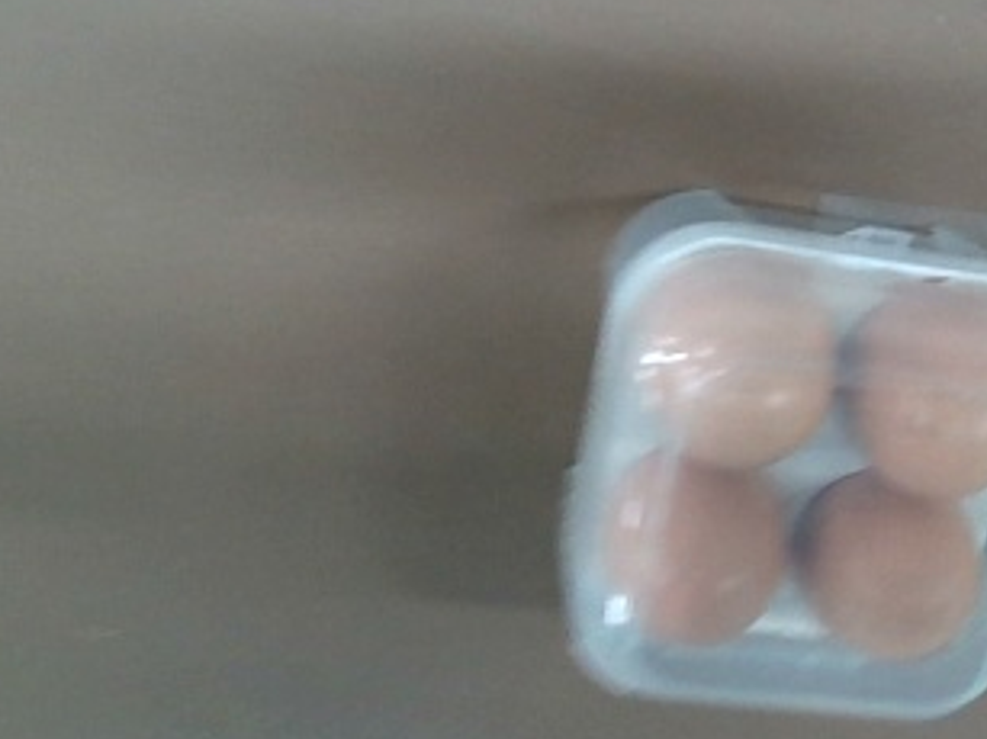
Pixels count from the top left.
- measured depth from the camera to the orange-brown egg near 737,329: 25.1 centimeters
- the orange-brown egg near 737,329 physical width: 4.0 centimeters
